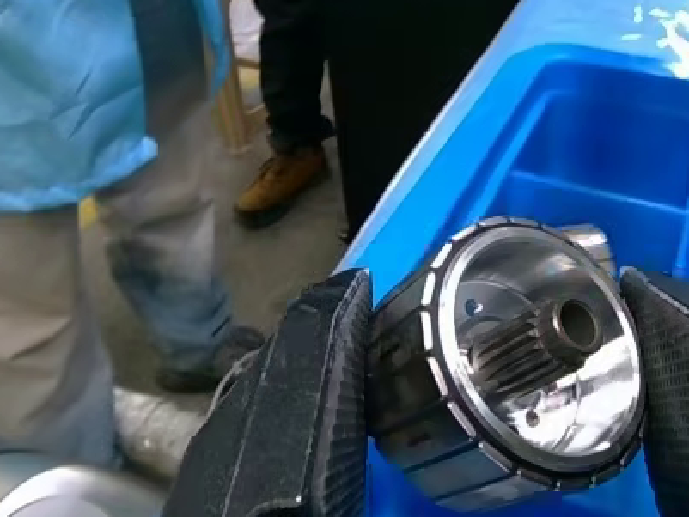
Euclidean the blue coat at (x=14, y=11)–the spot at pixel (x=614, y=368): 481 millimetres
the blue coat at (x=14, y=11) or the spot at pixel (x=483, y=289) farther away: the blue coat at (x=14, y=11)
sensor-to-spot at pixel (x=531, y=308) distance: 85 millimetres
the spot at pixel (x=461, y=315) depth from viewpoint: 85 millimetres
viewer distance to the spot at pixel (x=552, y=160): 241 millimetres
the spot at pixel (x=126, y=277) depth: 899 millimetres
nearest pick (the spot at pixel (x=614, y=368), the spot at pixel (x=636, y=9)): the spot at pixel (x=614, y=368)
